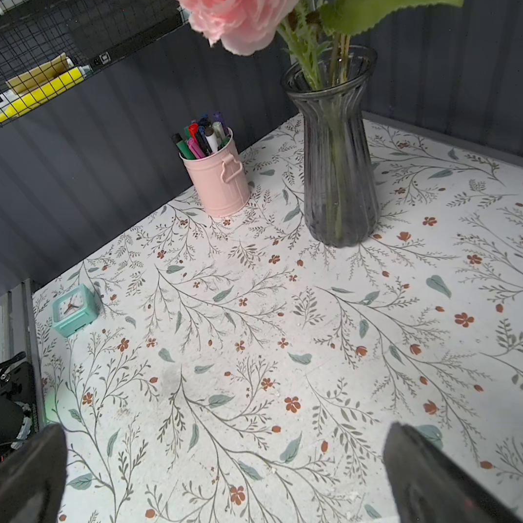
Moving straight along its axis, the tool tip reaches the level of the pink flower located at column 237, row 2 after 0.155 m.
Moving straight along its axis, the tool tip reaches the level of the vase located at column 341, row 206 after 0.336 m.
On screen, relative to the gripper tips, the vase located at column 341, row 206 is higher.
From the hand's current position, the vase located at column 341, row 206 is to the right.
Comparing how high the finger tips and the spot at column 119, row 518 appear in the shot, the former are higher.
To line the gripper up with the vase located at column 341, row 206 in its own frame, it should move 0.136 m right and 0.044 m down.
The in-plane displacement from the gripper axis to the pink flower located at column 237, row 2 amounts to 0.002 m right and 0.123 m up.
